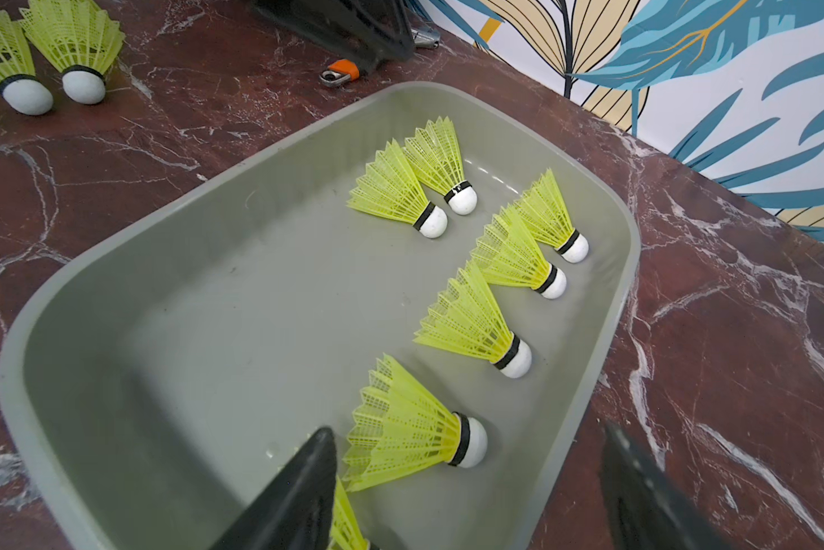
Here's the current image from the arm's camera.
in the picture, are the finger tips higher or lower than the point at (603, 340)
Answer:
lower
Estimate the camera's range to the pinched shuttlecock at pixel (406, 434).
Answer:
7.8 inches
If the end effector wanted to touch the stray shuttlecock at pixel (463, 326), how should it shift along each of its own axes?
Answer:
left: 0.2 inches; down: 2.9 inches; forward: 5.2 inches
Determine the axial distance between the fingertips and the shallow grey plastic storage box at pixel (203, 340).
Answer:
4.8 inches
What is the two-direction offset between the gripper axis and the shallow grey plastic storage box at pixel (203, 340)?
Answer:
left: 6.7 inches; down: 3.1 inches
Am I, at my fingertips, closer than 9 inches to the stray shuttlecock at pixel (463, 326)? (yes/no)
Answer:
yes
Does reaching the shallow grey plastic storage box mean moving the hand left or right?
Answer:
left
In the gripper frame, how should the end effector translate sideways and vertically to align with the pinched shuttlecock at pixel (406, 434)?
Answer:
left: 1.3 inches; down: 3.5 inches
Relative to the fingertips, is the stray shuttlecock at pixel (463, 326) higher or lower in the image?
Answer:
higher
